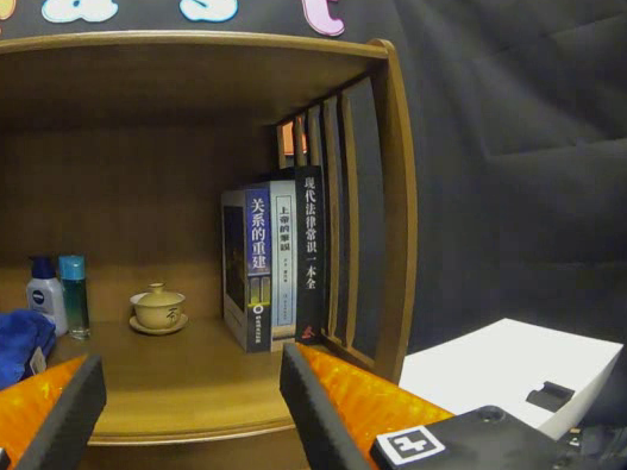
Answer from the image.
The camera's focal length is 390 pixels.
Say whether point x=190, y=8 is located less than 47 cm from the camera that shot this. No.
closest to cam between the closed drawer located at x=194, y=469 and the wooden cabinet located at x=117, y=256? the closed drawer
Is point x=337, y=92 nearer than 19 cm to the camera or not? No.
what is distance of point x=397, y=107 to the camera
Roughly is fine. Roughly 36 cm from the viewpoint.
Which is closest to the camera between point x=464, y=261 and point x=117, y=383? The nearer one is point x=117, y=383.
